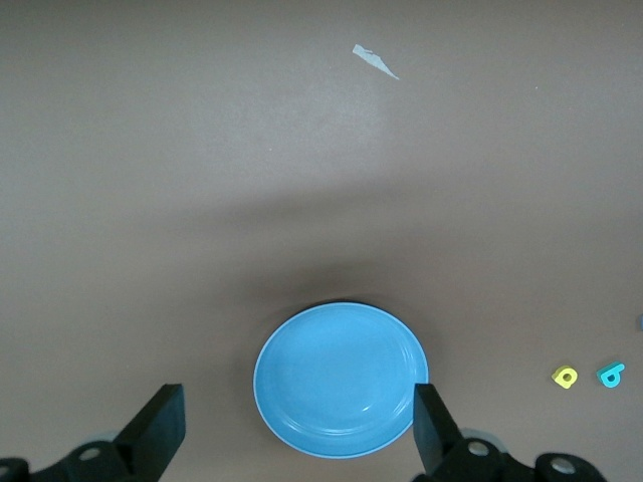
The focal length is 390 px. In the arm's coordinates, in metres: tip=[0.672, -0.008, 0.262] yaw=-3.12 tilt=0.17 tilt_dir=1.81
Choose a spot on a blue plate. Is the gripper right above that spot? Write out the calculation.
Blue plate: at (338, 372)
Where the gripper would land: (305, 241)
Gap right in the image ≈ 0.033 m
Gap up in the image ≈ -0.156 m
Image right, in the arm's axes = (cos(yaw), sin(yaw)) = (cos(-3.12), sin(-3.12)) = (-1.000, -0.022)
Image up, in the arm's axes = (-sin(yaw), cos(yaw)) = (0.022, -1.000)
Move = gap right * image right + gap up * image up = 0.033 * (-1.000, -0.022) + (-0.156) * (0.022, -1.000) = (-0.036, 0.155) m
Goal = tip + move = (0.672, -0.008) + (-0.036, 0.155) = (0.636, 0.147) m
Length of the move = sqrt((-0.036)^2 + 0.155^2) = 0.159 m
Lined up (within 0.02 m)? 0.159 >= 0.02, so no
